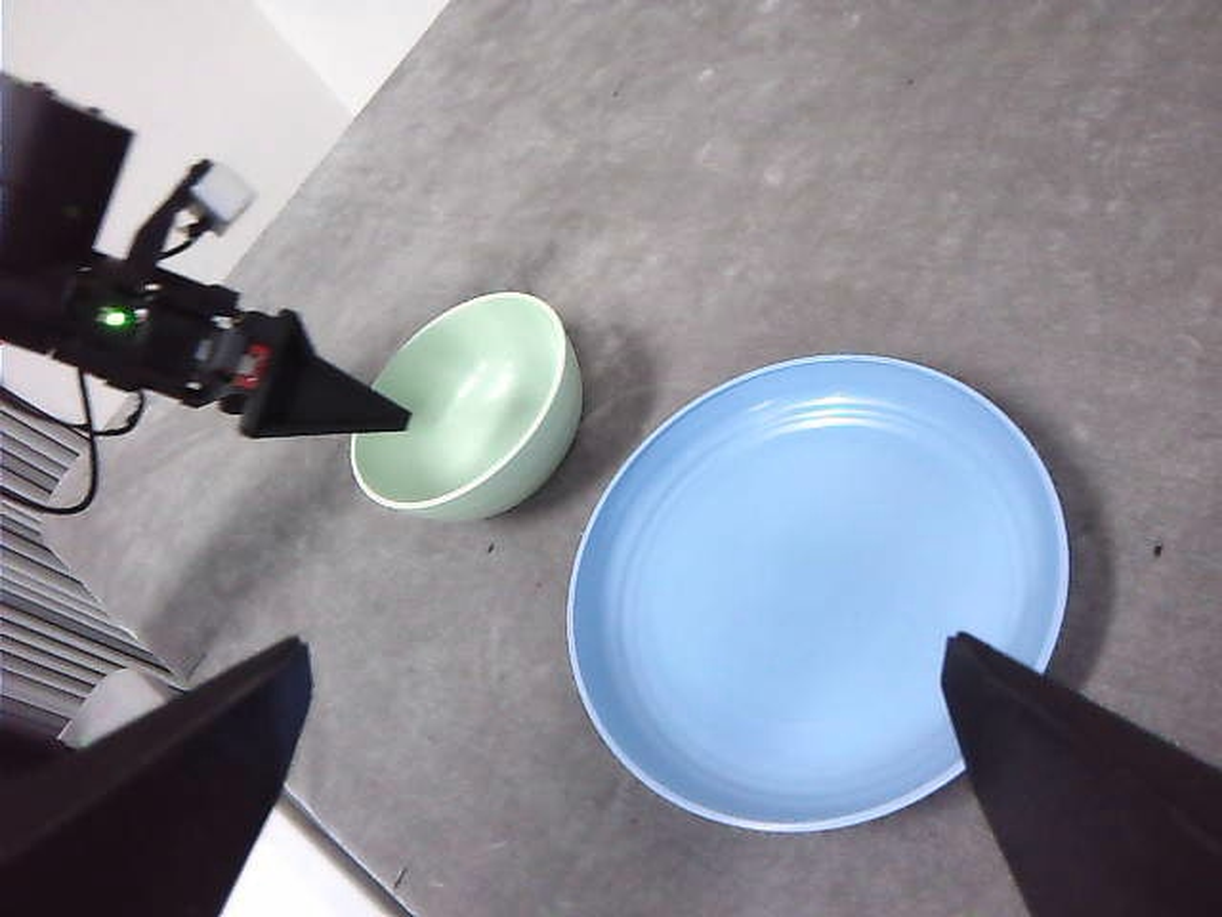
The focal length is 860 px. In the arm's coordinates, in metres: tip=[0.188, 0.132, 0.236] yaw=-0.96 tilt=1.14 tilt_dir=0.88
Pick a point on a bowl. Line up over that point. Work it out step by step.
Bowl: at (470, 407)
Spot straight below the gripper: below the picture
Gap right in the picture ≈ -0.217 m
Gap up in the picture ≈ 0.301 m
Picture right, in the arm's axes = (cos(yaw), sin(yaw)) = (cos(-0.96), sin(-0.96)) = (0.574, -0.819)
Picture up, in the arm's axes = (-sin(yaw), cos(yaw)) = (0.819, 0.574)
Move = gap right * picture right + gap up * picture up = -0.217 * (0.574, -0.819) + 0.301 * (0.819, 0.574) = (0.122, 0.350) m
Target = tip + move = (0.188, 0.132) + (0.122, 0.350) = (0.310, 0.482) m
Length of the move = sqrt(0.122^2 + 0.350^2) = 0.371 m
Lined up to begin with (within 0.02 m)? 0.371 >= 0.02, so no
